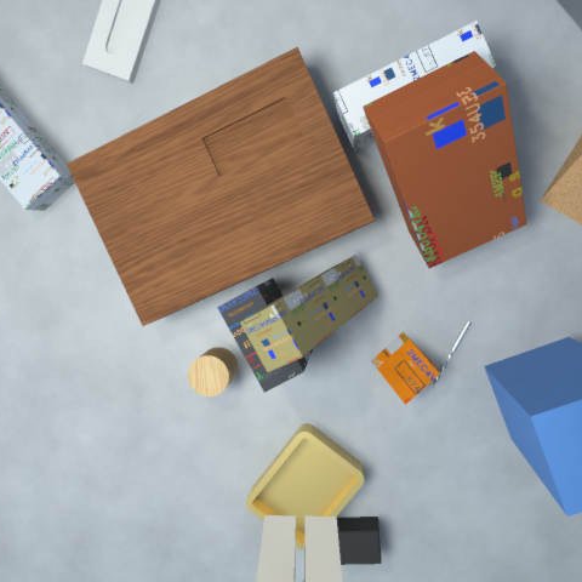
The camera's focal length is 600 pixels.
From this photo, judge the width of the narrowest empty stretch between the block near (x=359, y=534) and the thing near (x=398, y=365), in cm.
12
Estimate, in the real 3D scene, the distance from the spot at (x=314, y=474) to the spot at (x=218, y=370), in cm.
14
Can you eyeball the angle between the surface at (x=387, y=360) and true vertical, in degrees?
49
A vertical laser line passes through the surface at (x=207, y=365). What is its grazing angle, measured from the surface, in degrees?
90
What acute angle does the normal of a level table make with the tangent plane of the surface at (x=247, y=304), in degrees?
90
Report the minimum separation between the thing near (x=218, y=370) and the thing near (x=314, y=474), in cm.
8
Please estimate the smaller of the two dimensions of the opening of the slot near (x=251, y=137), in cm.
3
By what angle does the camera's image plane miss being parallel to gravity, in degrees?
81
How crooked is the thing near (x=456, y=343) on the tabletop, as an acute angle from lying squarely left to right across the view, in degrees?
63
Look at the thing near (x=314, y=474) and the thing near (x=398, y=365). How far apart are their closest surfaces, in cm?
8
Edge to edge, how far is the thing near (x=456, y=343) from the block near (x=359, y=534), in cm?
13
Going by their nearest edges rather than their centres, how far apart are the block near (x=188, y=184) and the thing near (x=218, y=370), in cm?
5
